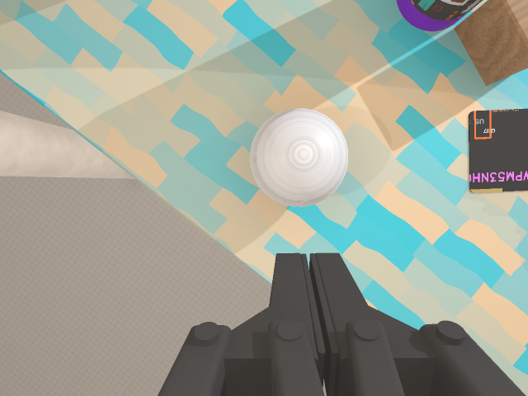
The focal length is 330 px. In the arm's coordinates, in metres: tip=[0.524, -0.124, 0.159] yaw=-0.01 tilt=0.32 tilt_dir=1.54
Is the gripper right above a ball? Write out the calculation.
Ball: at (299, 157)
Going straight down, the gripper lands at: (284, 219)
Gap right in the image ≈ 0.006 m
Gap up in the image ≈ 0.038 m
Image right, in the arm's axes = (cos(yaw), sin(yaw)) = (cos(-0.01), sin(-0.01)) = (1.000, -0.010)
Image up, in the arm's axes = (-sin(yaw), cos(yaw)) = (0.010, 1.000)
Move = gap right × image right + gap up × image up = 0.006 × (1.000, -0.010) + 0.038 × (0.010, 1.000) = (0.006, 0.038) m
Goal = tip + move = (0.524, -0.124) + (0.006, 0.038) = (0.530, -0.086) m
Length of the move = √(0.006² + 0.038²) = 0.038 m
Lined up (within 0.02 m)? 0.038 ≥ 0.02, so no
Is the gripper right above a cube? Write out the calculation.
Cube: at (497, 39)
Going straight down, the gripper lands at: (284, 219)
Gap right in the image ≈ 0.122 m
Gap up in the image ≈ 0.105 m
Image right, in the arm's axes = (cos(yaw), sin(yaw)) = (cos(-0.01), sin(-0.01)) = (1.000, -0.010)
Image up, in the arm's axes = (-sin(yaw), cos(yaw)) = (0.010, 1.000)
Move = gap right × image right + gap up × image up = 0.122 × (1.000, -0.010) + 0.105 × (0.010, 1.000) = (0.123, 0.104) m
Goal = tip + move = (0.524, -0.124) + (0.123, 0.104) = (0.647, -0.020) m
Length of the move = √(0.123² + 0.104²) = 0.161 m
Lined up (within 0.02 m)? 0.161 ≥ 0.02, so no
